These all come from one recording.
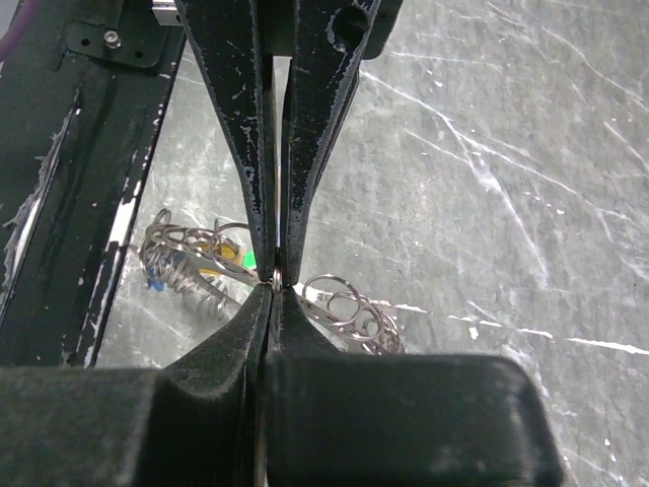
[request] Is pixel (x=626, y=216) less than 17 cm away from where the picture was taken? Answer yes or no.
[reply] No.
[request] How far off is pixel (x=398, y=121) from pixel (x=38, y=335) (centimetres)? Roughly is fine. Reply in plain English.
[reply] Estimated: 30 cm.
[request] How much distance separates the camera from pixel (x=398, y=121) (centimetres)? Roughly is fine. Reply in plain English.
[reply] That's 36 cm.
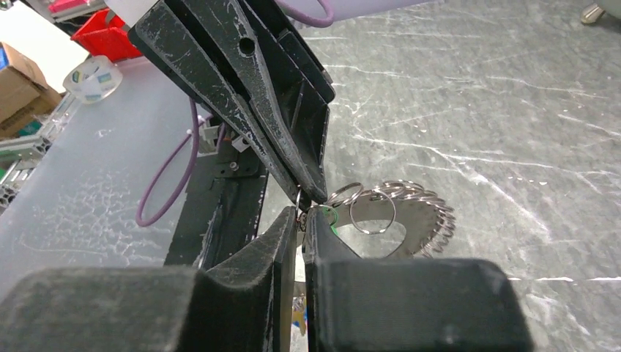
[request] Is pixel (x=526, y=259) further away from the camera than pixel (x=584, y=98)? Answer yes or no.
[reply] No.
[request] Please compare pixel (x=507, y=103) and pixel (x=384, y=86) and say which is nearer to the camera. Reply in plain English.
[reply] Pixel (x=507, y=103) is in front.
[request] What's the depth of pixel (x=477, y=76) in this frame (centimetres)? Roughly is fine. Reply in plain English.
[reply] About 44 cm.
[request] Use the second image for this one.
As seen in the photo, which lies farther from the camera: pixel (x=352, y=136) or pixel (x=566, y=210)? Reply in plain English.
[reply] I think pixel (x=352, y=136).
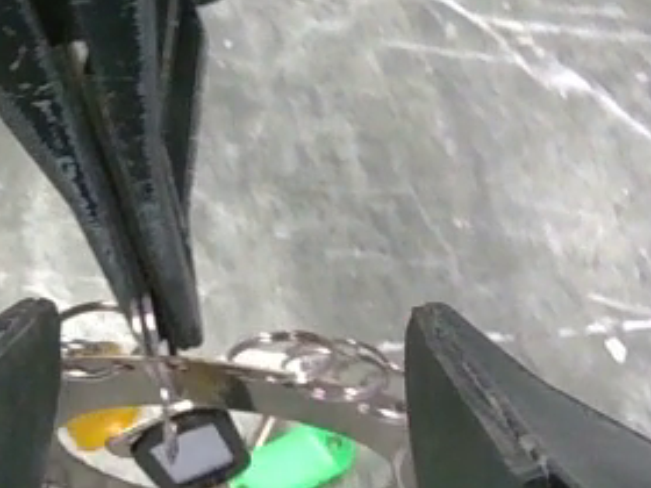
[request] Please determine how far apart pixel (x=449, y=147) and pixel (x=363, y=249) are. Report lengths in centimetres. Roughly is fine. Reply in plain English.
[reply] I get 6 cm.
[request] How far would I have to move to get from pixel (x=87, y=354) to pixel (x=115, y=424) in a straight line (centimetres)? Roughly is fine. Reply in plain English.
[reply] Roughly 2 cm.
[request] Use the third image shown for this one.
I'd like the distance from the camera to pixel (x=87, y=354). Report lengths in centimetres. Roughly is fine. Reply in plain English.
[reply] Pixel (x=87, y=354) sits about 20 cm away.
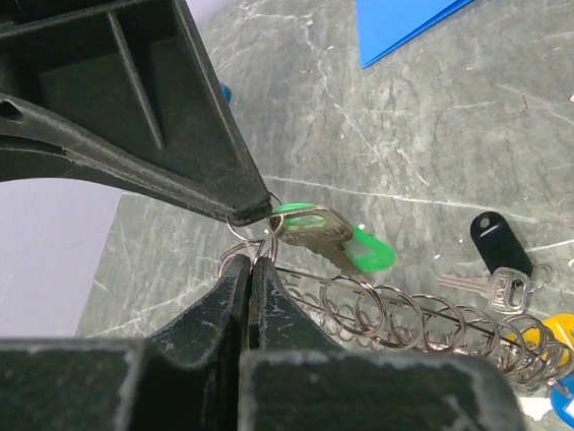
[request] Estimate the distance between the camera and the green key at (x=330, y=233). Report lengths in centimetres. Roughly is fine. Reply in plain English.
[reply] Approximately 16 cm.
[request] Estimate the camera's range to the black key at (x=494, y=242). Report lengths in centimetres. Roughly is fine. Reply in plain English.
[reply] 26 cm, roughly.
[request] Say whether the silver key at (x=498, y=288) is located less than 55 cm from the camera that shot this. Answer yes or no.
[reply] Yes.
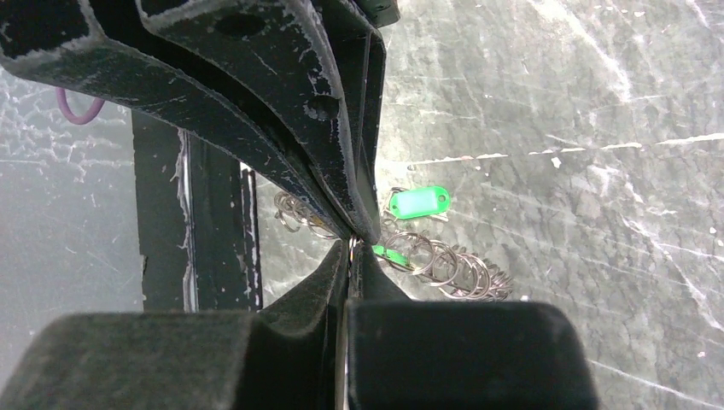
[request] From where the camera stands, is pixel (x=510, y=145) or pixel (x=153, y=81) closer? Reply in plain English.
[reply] The closer one is pixel (x=153, y=81).
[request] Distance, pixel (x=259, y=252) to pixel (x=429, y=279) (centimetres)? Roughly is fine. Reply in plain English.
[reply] approx 15 cm
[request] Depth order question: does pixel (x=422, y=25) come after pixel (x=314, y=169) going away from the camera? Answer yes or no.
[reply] Yes.
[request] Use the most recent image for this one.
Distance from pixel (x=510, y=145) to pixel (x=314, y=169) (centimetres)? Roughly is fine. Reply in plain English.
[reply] Roughly 23 cm.
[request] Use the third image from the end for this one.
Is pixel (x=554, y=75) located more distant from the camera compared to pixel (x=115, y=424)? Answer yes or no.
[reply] Yes.
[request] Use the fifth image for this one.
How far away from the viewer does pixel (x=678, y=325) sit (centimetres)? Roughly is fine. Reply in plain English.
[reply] Estimated at 28 cm.
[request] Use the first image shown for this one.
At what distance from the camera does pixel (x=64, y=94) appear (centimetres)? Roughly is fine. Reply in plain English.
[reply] I'd say 31 cm.
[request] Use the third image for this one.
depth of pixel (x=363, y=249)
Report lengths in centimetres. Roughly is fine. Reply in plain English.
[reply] It's about 40 cm away.
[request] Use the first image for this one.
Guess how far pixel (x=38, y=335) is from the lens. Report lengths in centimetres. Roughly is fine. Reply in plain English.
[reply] Its depth is about 27 cm.
